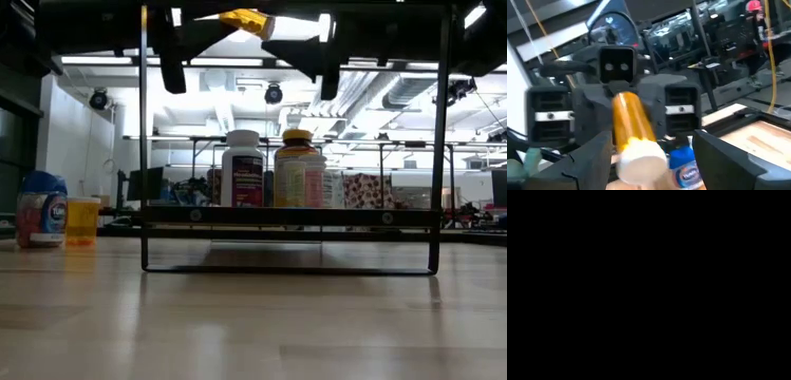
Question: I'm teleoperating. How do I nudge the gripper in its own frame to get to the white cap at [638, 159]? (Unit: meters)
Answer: left 0.010; down 0.004; back 0.014

